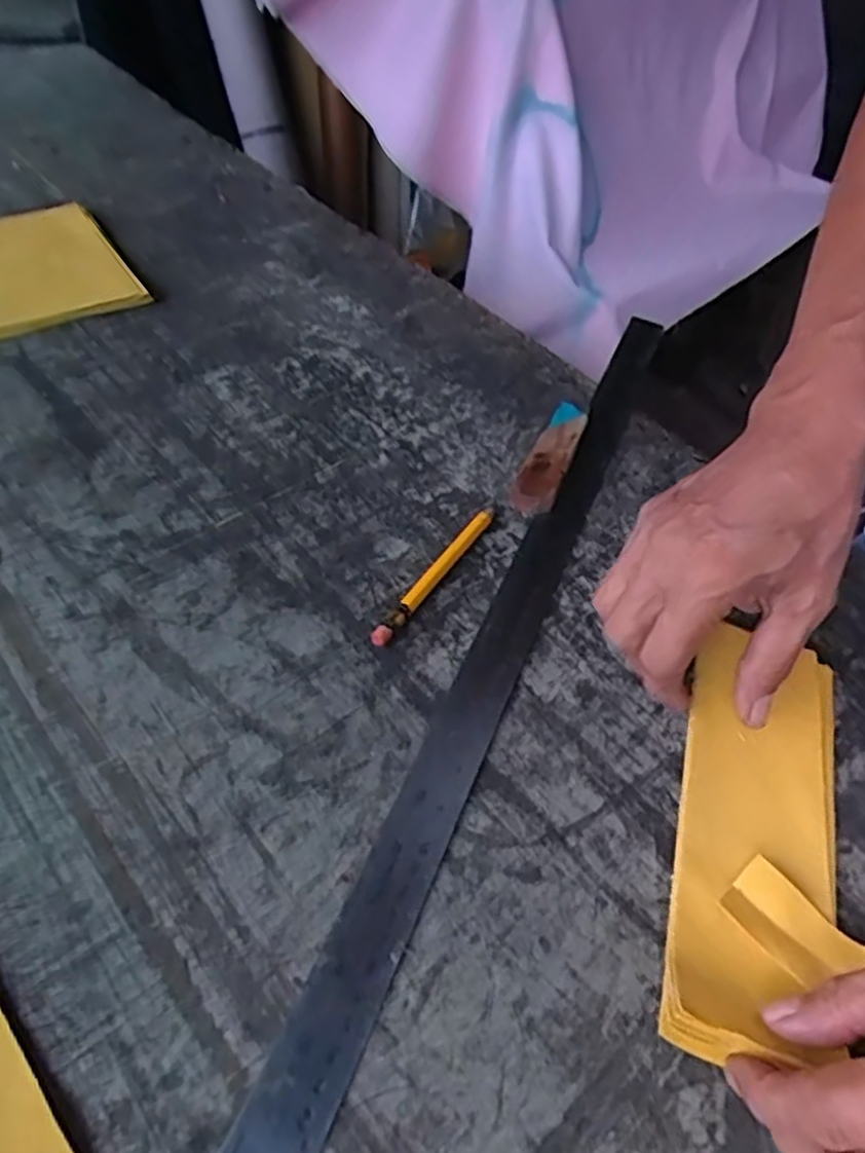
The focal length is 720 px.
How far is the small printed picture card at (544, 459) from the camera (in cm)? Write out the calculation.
Edges: (572, 403), (522, 514)
True size across the view ≈ 8.1 cm
Size in the image = √((572 - 522)² + (514 - 403)²) = 122 px
Depth = focal length × true size / size in the image = 720 × 8.1 / 122 = 47.8 cm
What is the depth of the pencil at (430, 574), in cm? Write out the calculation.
Edges: (491, 507), (373, 645)
True size across the view ≈ 10.1 cm
Size in the image = √((491 - 373)² + (645 - 507)²) = 182 px
Depth = focal length × true size / size in the image = 720 × 10.1 / 182 = 40.0 cm
